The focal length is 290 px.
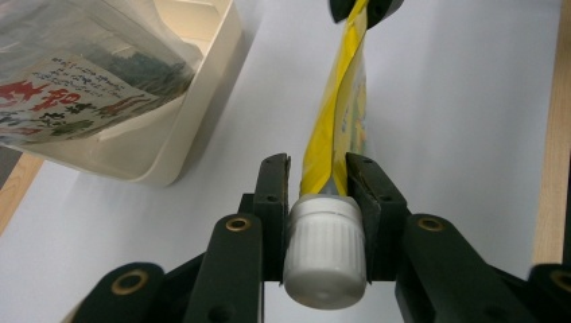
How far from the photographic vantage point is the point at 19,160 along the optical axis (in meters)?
0.384

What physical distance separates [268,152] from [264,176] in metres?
0.193

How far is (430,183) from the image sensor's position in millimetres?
245

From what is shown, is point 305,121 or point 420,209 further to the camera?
point 305,121

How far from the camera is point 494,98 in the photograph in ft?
0.836

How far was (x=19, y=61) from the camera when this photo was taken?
14.2 centimetres

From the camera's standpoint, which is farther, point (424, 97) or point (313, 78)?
point (313, 78)

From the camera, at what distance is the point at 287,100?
11.83 inches

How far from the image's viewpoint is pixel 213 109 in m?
0.317

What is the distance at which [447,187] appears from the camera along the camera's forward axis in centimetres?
24.1

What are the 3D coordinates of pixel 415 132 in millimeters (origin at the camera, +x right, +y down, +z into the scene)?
(118, -26, 262)

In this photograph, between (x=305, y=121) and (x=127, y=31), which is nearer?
(x=127, y=31)

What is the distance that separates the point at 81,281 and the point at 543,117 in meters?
0.448

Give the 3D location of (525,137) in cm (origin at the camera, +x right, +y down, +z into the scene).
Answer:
(20.0, -1.9, 24.0)

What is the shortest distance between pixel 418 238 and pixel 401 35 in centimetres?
28.6

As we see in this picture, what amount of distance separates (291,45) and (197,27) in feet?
0.413

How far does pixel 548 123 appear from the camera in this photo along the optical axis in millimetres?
239

